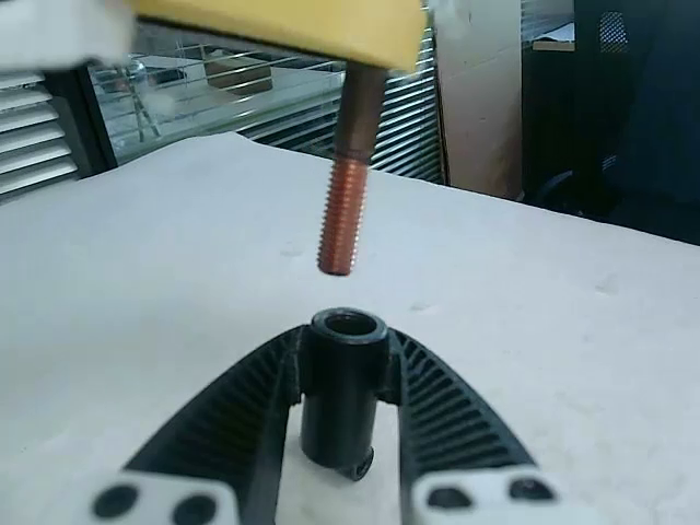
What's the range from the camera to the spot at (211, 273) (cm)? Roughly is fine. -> 41
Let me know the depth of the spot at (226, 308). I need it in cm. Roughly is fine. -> 36
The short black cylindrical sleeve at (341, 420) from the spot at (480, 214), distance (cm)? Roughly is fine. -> 37
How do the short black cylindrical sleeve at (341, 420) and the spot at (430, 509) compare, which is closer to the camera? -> spot at (430, 509)
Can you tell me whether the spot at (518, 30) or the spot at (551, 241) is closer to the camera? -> spot at (551, 241)
